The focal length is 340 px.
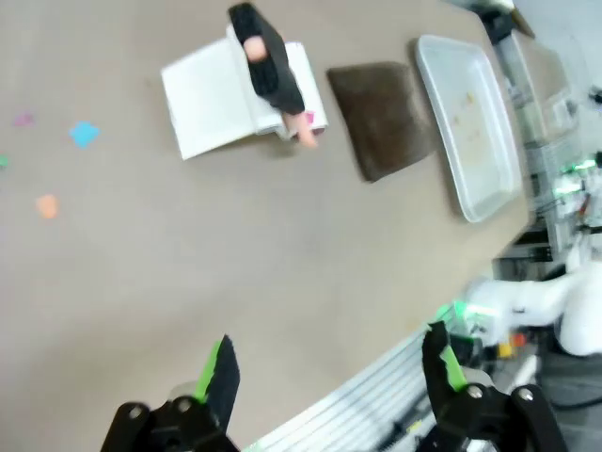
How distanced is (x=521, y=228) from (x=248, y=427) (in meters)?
0.816

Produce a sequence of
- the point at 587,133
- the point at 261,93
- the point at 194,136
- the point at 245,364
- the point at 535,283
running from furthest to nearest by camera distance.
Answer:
the point at 587,133
the point at 535,283
the point at 245,364
the point at 194,136
the point at 261,93

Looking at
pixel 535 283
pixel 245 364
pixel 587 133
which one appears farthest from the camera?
pixel 587 133

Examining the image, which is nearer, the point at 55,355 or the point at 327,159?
the point at 55,355

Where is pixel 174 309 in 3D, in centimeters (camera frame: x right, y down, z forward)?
(-12.8, 7.9, 32.4)

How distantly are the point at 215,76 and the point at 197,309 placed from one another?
0.237 m

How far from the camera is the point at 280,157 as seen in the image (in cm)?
39.9

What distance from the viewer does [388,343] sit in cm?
48.8

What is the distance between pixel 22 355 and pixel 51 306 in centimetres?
6.2

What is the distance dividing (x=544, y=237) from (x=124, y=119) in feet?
6.892

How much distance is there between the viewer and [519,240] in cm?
180.0

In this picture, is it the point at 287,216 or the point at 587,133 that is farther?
the point at 587,133

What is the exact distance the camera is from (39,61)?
248 millimetres

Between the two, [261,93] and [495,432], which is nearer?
[495,432]

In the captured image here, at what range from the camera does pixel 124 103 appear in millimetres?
303

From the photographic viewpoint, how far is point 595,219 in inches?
65.68

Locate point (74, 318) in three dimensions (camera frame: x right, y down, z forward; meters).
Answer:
(-0.215, 0.083, 0.268)

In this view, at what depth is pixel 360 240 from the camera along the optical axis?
0.462 m

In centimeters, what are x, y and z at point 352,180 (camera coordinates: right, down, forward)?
(7.0, -6.9, 45.8)

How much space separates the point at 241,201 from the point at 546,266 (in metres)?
2.109

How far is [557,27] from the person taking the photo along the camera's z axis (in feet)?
7.007

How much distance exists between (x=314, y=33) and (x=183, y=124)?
250 mm

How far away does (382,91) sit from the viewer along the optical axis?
1.595 ft
